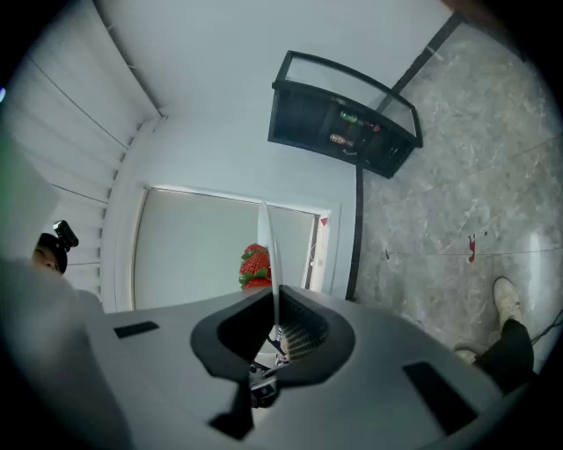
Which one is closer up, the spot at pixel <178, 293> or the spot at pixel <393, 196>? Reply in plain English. That's the spot at pixel <393, 196>.
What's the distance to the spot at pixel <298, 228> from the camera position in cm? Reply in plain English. 134.4 centimeters or so.
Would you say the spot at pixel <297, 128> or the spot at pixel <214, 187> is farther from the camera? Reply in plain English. It's the spot at pixel <214, 187>.
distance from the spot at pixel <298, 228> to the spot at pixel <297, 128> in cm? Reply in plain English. About 89.5 centimeters.
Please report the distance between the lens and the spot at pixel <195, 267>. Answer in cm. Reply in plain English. The spot at pixel <195, 267> sits about 111.7 centimeters away.
